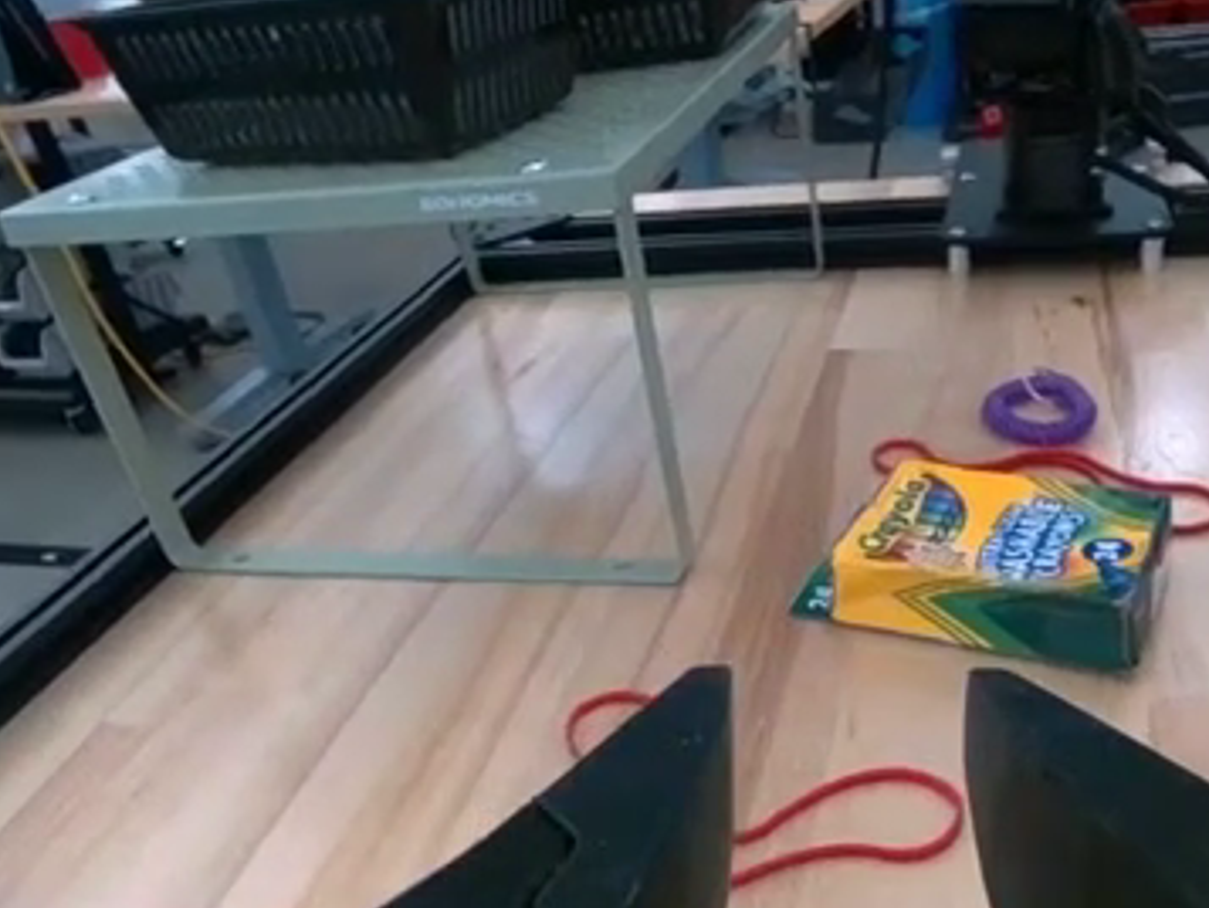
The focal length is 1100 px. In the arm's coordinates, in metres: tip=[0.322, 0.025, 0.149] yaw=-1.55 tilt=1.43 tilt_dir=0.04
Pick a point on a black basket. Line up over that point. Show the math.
Black basket: at (374, 62)
Going straight down, the gripper lands: below the image
Error right in the image ≈ -0.125 m
Error up in the image ≈ 0.292 m
Image right, in the arm's axes = (cos(yaw), sin(yaw)) = (cos(-1.55), sin(-1.55)) = (0.021, -1.000)
Image up, in the arm's axes = (-sin(yaw), cos(yaw)) = (1.000, 0.021)
Move = error right * image right + error up * image up = -0.125 * (0.021, -1.000) + 0.292 * (1.000, 0.021) = (0.289, 0.131) m
New position = tip + move = (0.322, 0.025) + (0.289, 0.131) = (0.611, 0.156) m
Length of the move = sqrt(0.289^2 + 0.131^2) = 0.317 m
Already lined up (within 0.02 m)? 0.317 >= 0.02, so no
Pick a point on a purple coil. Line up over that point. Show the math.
Purple coil: at (1051, 387)
Going straight down, the gripper lands: below the image
Error right in the image ≈ 0.107 m
Error up in the image ≈ 0.375 m
Image right, in the arm's axes = (cos(yaw), sin(yaw)) = (cos(-1.55), sin(-1.55)) = (0.021, -1.000)
Image up, in the arm's axes = (-sin(yaw), cos(yaw)) = (1.000, 0.021)
Move = error right * image right + error up * image up = 0.107 * (0.021, -1.000) + 0.375 * (1.000, 0.021) = (0.377, -0.099) m
New position = tip + move = (0.322, 0.025) + (0.377, -0.099) = (0.699, -0.074) m
Length of the move = sqrt(0.377^2 + (-0.099)^2) = 0.390 m
Already lined up (within 0.02 m)? 0.390 >= 0.02, so no
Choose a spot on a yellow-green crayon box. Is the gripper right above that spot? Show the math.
Yellow-green crayon box: at (990, 560)
Going straight down, the gripper lands: below the image
Error right in the image ≈ 0.051 m
Error up in the image ≈ 0.222 m
Image right, in the arm's axes = (cos(yaw), sin(yaw)) = (cos(-1.55), sin(-1.55)) = (0.021, -1.000)
Image up, in the arm's axes = (-sin(yaw), cos(yaw)) = (1.000, 0.021)
Move = error right * image right + error up * image up = 0.051 * (0.021, -1.000) + 0.222 * (1.000, 0.021) = (0.223, -0.046) m
New position = tip + move = (0.322, 0.025) + (0.223, -0.046) = (0.545, -0.021) m
Length of the move = sqrt(0.223^2 + (-0.046)^2) = 0.228 m
Lined up (within 0.02 m)? 0.228 >= 0.02, so no
